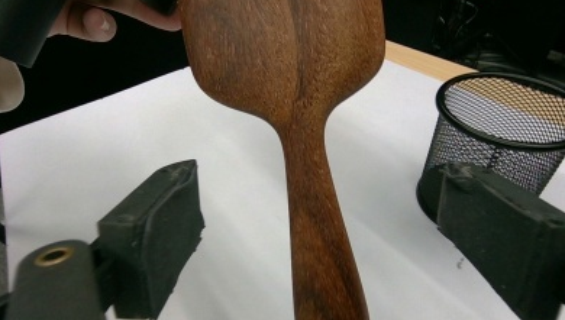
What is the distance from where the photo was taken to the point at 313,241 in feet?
0.406

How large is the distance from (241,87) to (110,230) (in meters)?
0.075

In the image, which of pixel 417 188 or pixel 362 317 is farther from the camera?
pixel 417 188

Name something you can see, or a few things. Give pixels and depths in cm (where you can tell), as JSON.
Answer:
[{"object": "mesh cup", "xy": [510, 129]}, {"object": "brush handle", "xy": [319, 223], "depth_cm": 12.4}]

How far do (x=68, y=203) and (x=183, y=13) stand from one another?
26.8 centimetres

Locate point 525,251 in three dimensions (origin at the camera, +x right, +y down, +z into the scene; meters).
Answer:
(0.050, 0.019, 0.063)

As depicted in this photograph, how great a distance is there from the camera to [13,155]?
0.373 metres

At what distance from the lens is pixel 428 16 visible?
4.843 feet

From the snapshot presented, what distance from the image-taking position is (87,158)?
35.7 centimetres

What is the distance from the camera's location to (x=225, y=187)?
1.002 feet

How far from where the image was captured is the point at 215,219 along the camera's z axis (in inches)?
10.95

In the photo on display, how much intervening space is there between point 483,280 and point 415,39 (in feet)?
5.232

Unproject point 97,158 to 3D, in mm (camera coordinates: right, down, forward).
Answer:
(-206, -2, 356)

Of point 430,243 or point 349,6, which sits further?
point 430,243

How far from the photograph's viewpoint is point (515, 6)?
150.0 centimetres

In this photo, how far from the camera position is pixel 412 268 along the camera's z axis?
8.93 inches

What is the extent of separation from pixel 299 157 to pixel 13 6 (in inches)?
5.27

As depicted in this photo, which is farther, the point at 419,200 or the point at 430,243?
the point at 419,200
